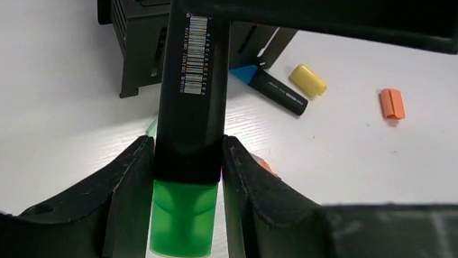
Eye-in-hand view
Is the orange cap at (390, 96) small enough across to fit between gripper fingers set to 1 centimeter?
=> Nope
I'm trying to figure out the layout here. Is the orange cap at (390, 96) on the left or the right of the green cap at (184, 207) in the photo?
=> Right
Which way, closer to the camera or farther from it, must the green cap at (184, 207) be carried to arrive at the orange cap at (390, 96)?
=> Farther
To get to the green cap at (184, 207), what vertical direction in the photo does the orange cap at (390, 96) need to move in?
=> Down
